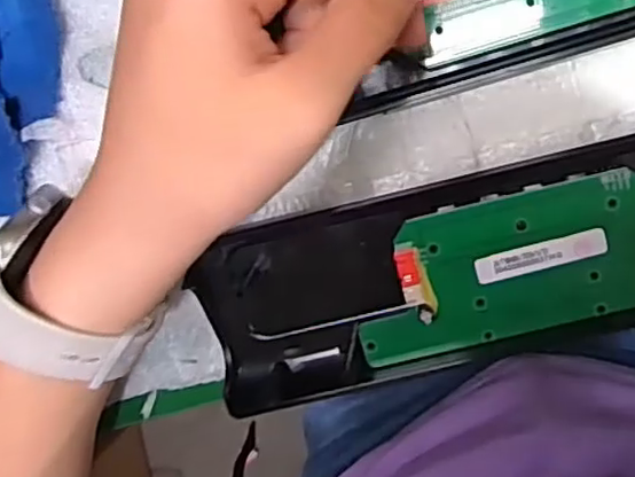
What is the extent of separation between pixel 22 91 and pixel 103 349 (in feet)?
0.371

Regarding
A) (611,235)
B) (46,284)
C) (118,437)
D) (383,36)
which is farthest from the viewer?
(118,437)

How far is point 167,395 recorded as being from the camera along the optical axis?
1.017 feet

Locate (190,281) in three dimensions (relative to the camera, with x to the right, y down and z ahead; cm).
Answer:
(-4.5, 1.5, 27.5)

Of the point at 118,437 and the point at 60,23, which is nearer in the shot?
the point at 60,23

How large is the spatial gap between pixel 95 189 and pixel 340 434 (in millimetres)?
295

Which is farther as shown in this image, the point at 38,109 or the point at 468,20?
the point at 38,109

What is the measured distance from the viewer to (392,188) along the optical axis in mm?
272

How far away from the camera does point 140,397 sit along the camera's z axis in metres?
0.307

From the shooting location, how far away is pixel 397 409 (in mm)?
448

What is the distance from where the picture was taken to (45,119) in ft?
0.947

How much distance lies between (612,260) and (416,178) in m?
0.080

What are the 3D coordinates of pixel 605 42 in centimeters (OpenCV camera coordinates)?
(10.5, -7.2, 24.6)

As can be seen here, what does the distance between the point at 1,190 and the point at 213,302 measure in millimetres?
93

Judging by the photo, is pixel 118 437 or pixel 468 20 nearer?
pixel 468 20

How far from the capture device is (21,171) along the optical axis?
29.2 centimetres

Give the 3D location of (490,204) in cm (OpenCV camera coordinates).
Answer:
(6.3, -1.2, 25.6)

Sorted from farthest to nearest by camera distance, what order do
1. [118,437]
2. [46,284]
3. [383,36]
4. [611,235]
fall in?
[118,437], [611,235], [46,284], [383,36]

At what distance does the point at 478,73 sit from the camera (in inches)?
10.03

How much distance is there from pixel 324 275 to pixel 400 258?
0.121 feet

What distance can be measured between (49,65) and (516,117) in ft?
0.581

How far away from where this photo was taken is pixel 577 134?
0.255 m

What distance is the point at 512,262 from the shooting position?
0.854 ft
